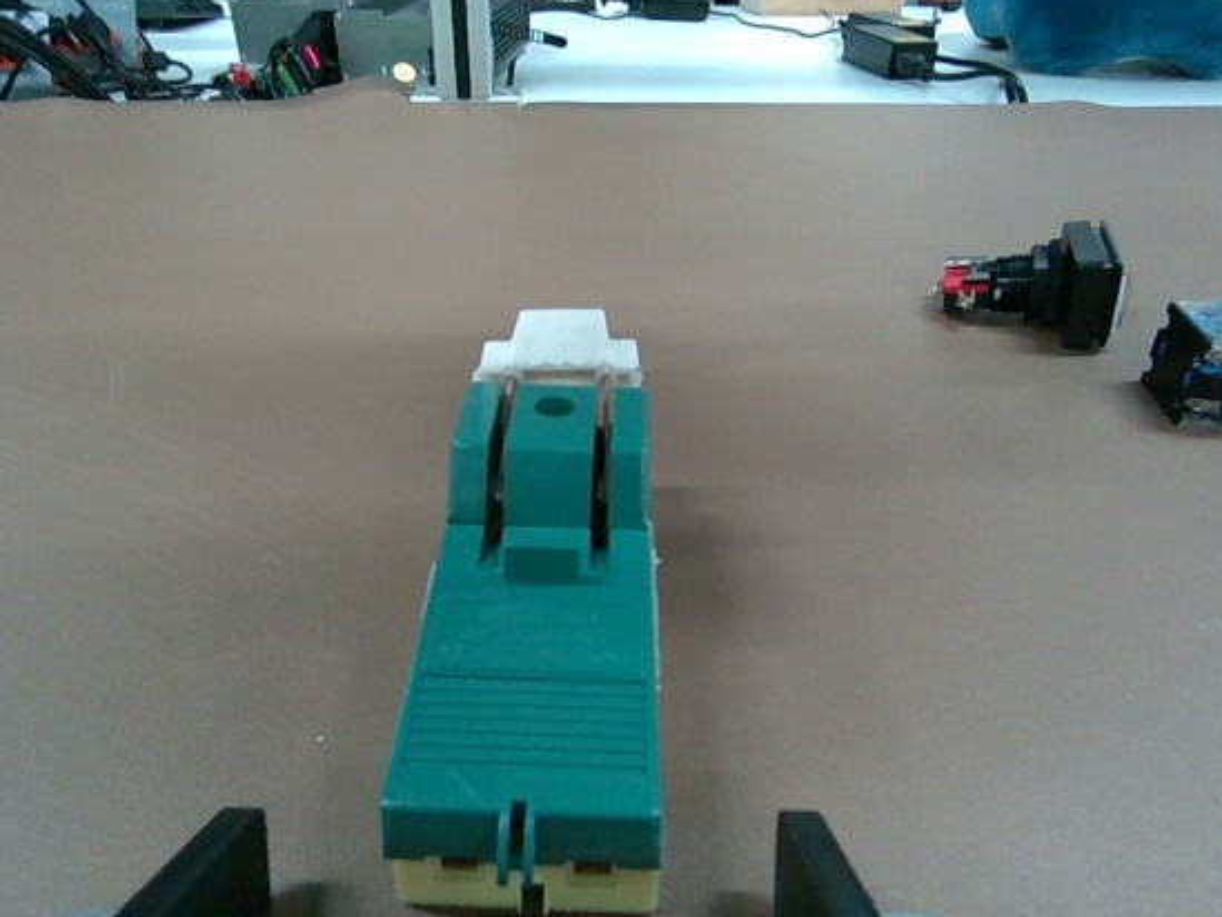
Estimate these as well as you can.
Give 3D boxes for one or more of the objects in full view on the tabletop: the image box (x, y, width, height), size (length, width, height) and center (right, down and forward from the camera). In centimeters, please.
1. blue electrical component: [381, 312, 280, 601], [13.4, 4.4, 5.0], [-1.3, 2.3, 18.2] cm

